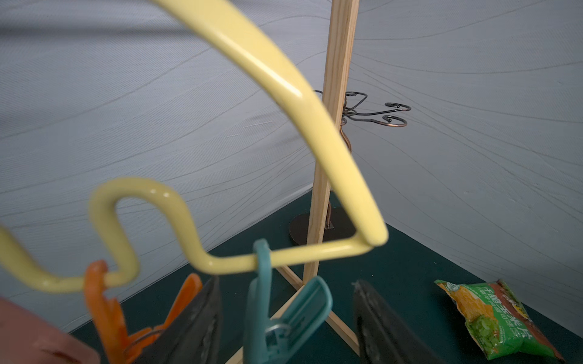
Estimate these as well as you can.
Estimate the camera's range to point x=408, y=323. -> Approx. 38.6 centimetres.
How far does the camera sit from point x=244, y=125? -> Approx. 47.8 centimetres.
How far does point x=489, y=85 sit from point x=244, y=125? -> Approx. 49.6 centimetres.
